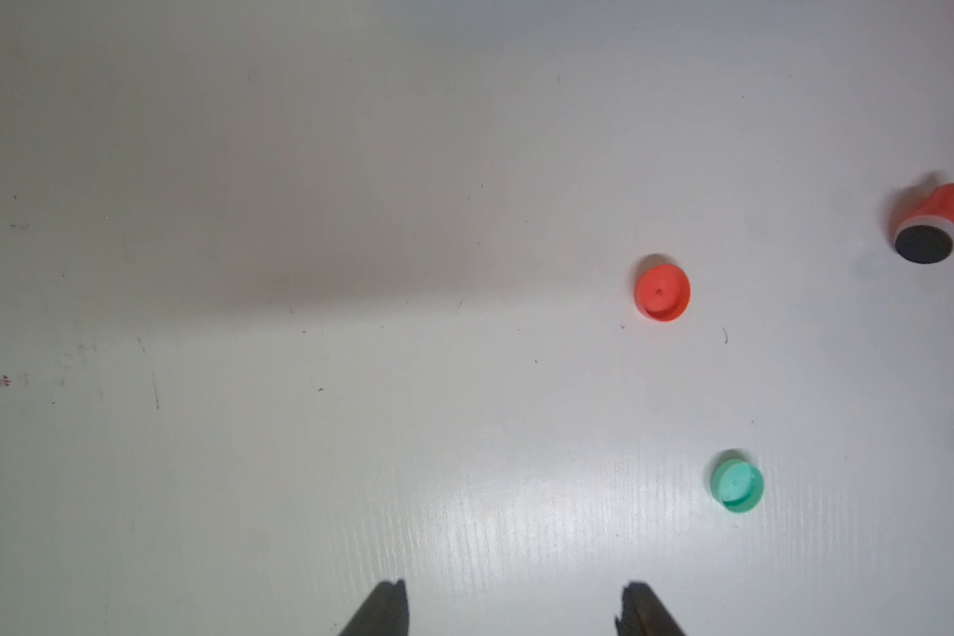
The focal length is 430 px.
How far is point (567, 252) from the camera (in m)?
0.209
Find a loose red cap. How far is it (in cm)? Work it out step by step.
Location: (660, 291)
Endpoints: (637, 306), (689, 280)
Size in pixels = sqrt((689 - 637)**2 + (306 - 280)**2) = 58 px
Real size ~ 2.8 cm
Depth = focal length * real size / size in pixels = 430 * 2.8 / 58 = 20.8 cm
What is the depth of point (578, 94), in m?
0.202
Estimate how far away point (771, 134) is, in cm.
21.7
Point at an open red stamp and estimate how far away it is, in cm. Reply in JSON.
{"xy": [932, 226], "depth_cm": 21.3}
